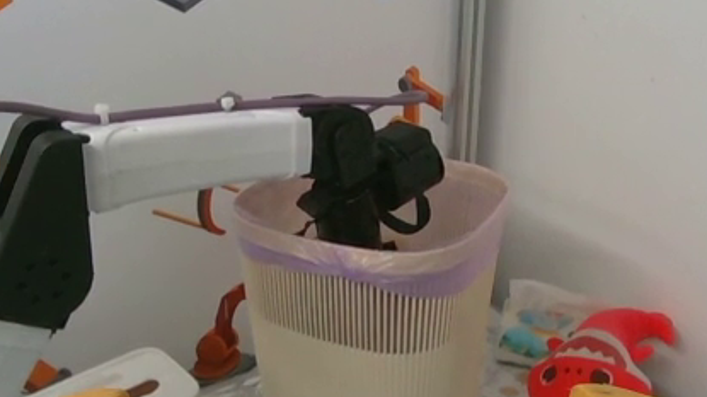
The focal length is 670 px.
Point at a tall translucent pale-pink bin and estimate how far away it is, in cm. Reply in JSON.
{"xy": [368, 338], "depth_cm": 58.1}
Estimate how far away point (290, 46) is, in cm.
84.5
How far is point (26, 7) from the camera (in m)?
0.683
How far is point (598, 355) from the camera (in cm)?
75.0
